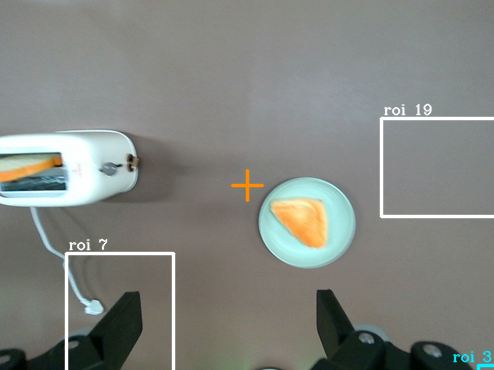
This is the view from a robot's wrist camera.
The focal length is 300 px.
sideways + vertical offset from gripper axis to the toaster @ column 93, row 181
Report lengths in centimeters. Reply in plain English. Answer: Aiming the tool tip at the toaster @ column 93, row 181 without moving forward requires 26.4 cm to the left and 1.4 cm up.
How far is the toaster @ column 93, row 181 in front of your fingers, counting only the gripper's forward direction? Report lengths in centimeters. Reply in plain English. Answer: The forward distance from the fingertips along the gripper's axis to the toaster @ column 93, row 181 is 36.2 cm.
